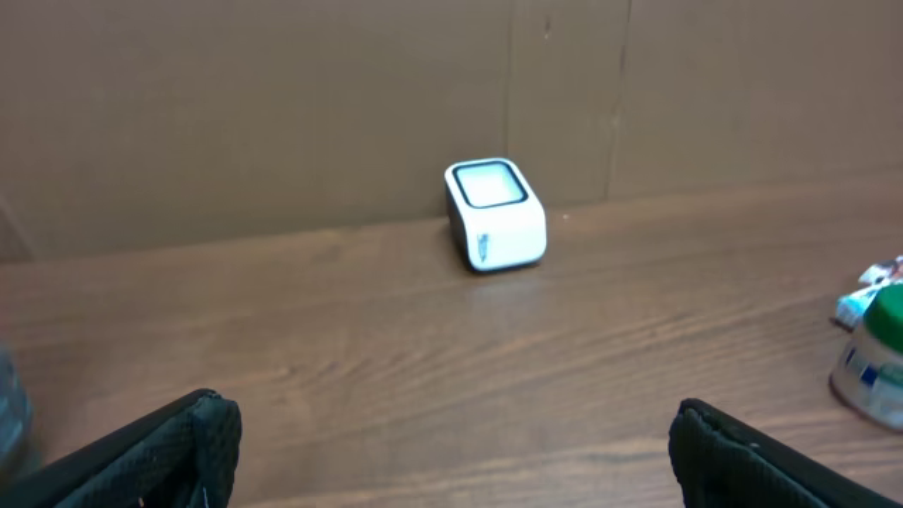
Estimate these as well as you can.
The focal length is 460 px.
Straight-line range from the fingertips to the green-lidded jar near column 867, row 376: 37 cm.
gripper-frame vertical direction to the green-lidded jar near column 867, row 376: Down.
